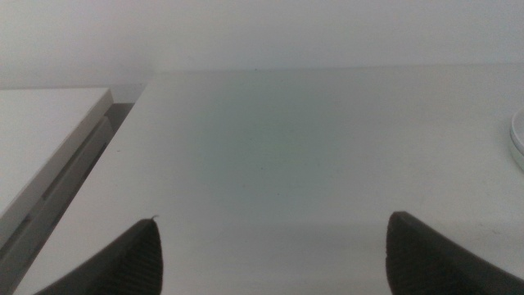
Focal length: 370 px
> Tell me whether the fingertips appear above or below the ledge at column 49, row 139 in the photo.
below
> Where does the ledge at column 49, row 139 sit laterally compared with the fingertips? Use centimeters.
left 27
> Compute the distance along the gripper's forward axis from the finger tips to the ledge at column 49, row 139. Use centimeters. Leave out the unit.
34
